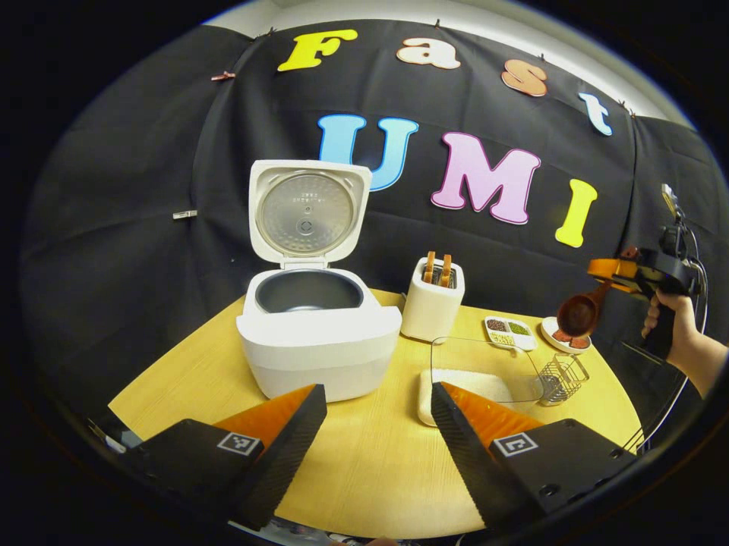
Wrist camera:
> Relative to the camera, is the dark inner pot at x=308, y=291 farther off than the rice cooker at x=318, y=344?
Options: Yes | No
Yes
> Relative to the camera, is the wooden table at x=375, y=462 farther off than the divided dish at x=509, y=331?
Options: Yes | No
No
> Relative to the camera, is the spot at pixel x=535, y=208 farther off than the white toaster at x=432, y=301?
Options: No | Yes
Yes
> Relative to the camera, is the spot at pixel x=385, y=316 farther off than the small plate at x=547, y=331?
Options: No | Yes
No
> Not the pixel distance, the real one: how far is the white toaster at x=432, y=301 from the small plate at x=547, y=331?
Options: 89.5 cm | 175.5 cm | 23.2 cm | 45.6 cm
45.6 cm
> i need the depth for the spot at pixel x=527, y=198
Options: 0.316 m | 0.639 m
0.639 m
